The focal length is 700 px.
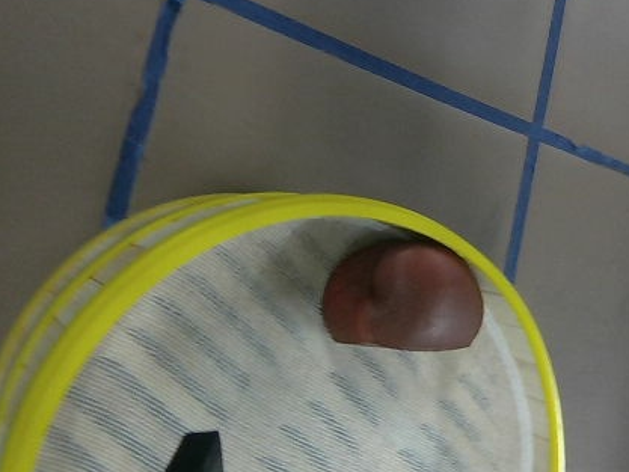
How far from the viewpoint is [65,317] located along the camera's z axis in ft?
0.781

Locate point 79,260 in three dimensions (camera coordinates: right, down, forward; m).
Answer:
(-0.097, 0.010, 0.302)

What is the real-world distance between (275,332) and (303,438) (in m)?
0.044

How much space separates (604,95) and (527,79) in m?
0.072

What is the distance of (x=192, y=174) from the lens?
0.346 meters

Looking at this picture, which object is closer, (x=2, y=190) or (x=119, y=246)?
(x=119, y=246)

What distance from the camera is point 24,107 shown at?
1.027ft

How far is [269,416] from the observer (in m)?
0.275

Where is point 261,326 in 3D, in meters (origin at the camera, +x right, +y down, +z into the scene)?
(-0.020, 0.034, 0.271)

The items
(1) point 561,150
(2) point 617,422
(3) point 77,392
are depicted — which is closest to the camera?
(3) point 77,392

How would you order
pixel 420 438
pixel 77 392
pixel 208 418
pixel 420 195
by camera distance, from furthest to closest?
1. pixel 420 195
2. pixel 420 438
3. pixel 208 418
4. pixel 77 392

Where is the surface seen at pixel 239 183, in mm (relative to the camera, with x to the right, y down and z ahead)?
(-38, -27, 357)

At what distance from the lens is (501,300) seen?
0.296 m

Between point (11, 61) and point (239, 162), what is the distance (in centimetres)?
11.0

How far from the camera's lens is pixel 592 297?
18.55 inches

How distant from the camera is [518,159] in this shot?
43.8 centimetres

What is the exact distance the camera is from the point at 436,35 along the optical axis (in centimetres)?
40.7

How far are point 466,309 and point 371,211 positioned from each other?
55 mm

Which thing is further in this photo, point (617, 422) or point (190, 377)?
point (617, 422)

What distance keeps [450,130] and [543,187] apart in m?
0.083

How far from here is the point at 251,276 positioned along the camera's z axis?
0.876 ft

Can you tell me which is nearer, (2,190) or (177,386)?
(177,386)

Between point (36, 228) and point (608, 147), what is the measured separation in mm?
368
